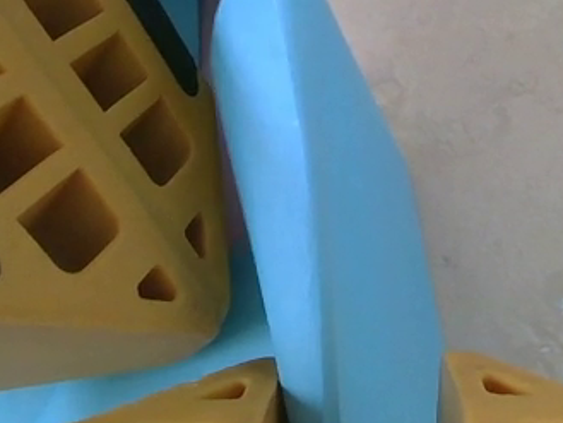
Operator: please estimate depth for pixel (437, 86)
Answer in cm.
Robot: 28.8cm
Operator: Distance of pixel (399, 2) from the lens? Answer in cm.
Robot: 31.5cm
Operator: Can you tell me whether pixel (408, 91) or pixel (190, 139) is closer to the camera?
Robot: Pixel (190, 139)
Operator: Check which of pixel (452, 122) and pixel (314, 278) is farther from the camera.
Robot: Pixel (452, 122)
